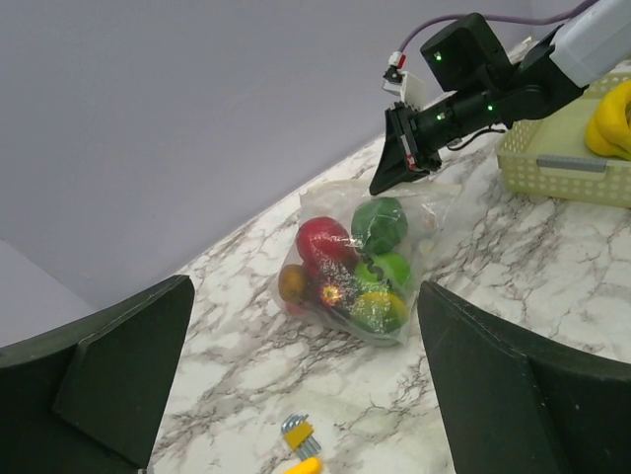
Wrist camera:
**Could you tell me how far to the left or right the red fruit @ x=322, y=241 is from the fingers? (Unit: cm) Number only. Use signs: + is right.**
1.3

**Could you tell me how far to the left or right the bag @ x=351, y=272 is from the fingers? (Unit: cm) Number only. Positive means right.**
5.0

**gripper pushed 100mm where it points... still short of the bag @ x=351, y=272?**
yes

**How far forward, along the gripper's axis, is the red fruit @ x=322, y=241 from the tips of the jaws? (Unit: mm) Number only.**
252

